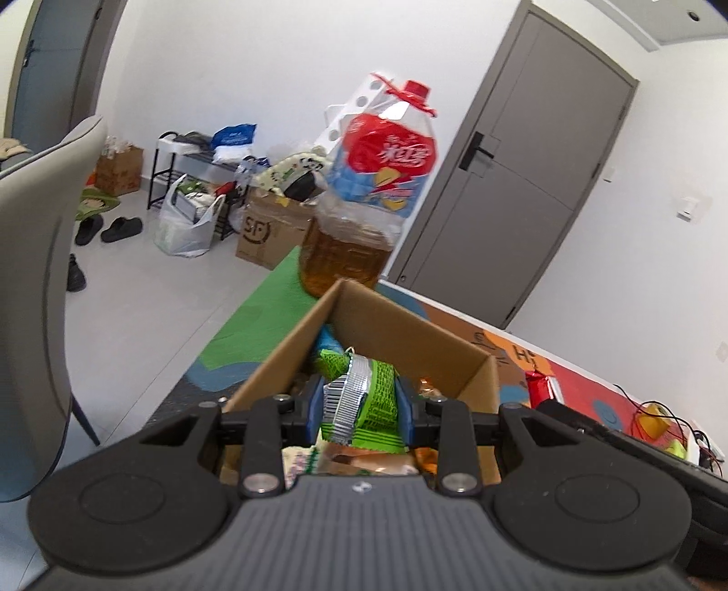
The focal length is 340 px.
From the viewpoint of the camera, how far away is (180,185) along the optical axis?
1507 mm

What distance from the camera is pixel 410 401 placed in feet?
0.388

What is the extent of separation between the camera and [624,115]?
132.8cm

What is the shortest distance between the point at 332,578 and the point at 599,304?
1.699 m

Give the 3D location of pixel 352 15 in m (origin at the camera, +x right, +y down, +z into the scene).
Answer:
(-0.043, -1.553, 1.330)

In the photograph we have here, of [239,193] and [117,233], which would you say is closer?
[117,233]

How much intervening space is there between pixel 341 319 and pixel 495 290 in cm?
193.2

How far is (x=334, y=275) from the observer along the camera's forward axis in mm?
424

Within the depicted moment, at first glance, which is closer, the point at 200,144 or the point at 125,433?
the point at 125,433

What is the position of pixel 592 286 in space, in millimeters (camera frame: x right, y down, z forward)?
(1147, -87, 1394)

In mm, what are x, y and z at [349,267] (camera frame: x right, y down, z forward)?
(-14, -45, 424)

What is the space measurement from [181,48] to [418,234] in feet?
6.445

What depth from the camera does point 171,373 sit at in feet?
3.466

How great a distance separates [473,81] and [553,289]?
1250mm

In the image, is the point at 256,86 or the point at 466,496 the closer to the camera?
the point at 466,496

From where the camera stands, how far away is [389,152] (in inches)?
13.69

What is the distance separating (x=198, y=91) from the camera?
1618 mm

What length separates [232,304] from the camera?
1.469 m

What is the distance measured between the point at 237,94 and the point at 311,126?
0.518 m

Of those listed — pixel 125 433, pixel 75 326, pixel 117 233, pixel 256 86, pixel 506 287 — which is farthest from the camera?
pixel 506 287

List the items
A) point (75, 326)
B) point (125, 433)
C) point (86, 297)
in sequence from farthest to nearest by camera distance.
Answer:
point (86, 297), point (75, 326), point (125, 433)

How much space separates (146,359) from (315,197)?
1.096 m

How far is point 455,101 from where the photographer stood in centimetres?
152.5
